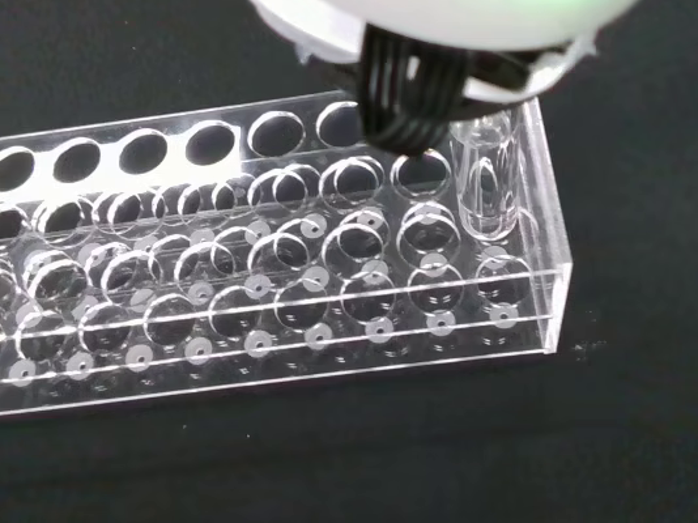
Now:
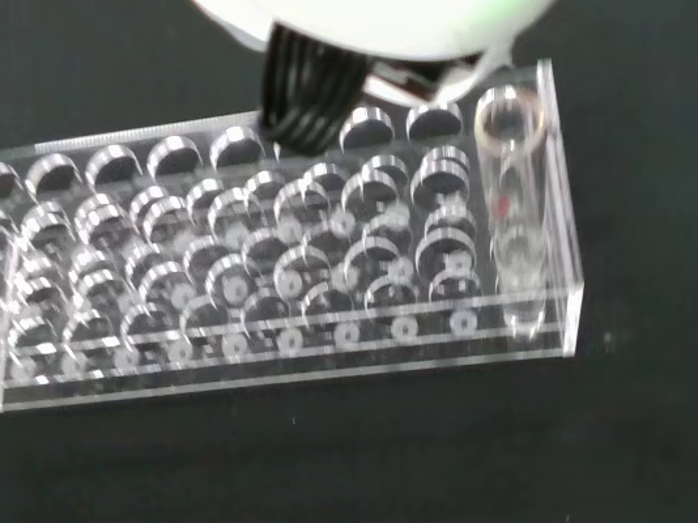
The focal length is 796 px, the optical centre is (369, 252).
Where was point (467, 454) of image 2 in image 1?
[444, 459]
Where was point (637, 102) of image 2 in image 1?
[612, 106]
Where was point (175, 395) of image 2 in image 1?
[132, 402]
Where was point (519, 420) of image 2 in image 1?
[499, 422]
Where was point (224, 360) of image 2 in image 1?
[186, 361]
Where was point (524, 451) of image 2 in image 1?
[504, 455]
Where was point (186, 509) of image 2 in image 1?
[141, 522]
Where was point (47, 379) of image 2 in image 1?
out of view
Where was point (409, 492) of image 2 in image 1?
[383, 500]
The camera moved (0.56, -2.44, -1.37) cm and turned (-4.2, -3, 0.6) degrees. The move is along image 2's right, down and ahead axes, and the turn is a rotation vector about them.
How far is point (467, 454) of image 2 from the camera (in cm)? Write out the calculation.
In image 1: (444, 459)
Lens distortion: small
Without the rotation = (444, 459) rotated by (4.2, 3, -0.6) degrees = (487, 398)
Parallax in y = 398 - 454 = -56 px
Pixels from centre = 398 - 252 = 146 px
Depth = (focal length × move down - pixels from centre × move ahead) / parallax = (796 × (-2.44) - 146 × (-1.37)) / (-56) = (-1942.24 - (-200.02)) / (-56) = -1742.22 / (-56) = 31.1 cm
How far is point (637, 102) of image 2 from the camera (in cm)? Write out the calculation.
In image 1: (612, 106)
Lens distortion: small
Without the rotation = (612, 106) rotated by (4.2, 3, -0.6) degrees = (661, 39)
Parallax in y = 39 - 102 = -63 px
Pixels from centre = 39 - 252 = -213 px
Depth = (focal length × move down - pixels from centre × move ahead) / parallax = (796 × (-2.44) - (-213) × (-1.37)) / (-63) = (-1942.24 - 291.81) / (-63) = -2234.05 / (-63) = 35.5 cm
